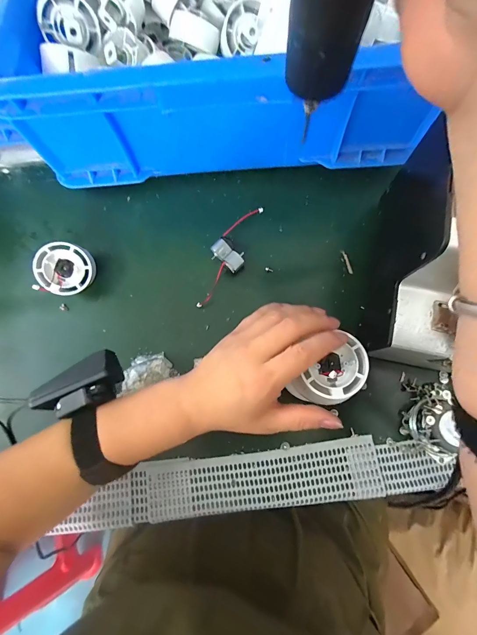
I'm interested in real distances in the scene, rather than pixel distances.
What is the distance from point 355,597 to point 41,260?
48.1 cm

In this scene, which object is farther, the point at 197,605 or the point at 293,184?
the point at 293,184

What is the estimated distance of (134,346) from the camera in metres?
0.33

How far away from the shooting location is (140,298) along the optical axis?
0.35 meters

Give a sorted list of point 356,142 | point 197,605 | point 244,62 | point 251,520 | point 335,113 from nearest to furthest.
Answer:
1. point 197,605
2. point 244,62
3. point 335,113
4. point 356,142
5. point 251,520

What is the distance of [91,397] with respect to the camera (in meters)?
0.24

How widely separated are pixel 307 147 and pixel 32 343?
0.37m

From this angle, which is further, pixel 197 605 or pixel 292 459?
pixel 292 459

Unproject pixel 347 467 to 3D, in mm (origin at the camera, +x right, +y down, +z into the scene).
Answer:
(106, 146, 295)

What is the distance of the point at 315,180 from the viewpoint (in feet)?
1.17

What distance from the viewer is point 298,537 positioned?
1.105ft

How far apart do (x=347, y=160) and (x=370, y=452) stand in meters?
0.30

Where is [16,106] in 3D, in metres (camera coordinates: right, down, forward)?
(-0.189, -0.179, 0.258)

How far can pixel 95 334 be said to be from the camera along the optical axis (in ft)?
1.11

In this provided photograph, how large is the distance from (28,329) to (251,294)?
25.5 cm

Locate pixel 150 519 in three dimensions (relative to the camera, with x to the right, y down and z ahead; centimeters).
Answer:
(-8.4, 19.4, 29.1)

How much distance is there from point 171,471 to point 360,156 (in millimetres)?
381

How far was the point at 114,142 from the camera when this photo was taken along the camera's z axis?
1.009 feet

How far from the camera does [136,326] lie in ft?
1.12

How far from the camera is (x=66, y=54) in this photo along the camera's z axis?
11.35 inches

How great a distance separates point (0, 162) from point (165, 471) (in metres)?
0.43

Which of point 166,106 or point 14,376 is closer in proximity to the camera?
point 166,106

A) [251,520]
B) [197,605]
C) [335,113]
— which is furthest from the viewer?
[251,520]
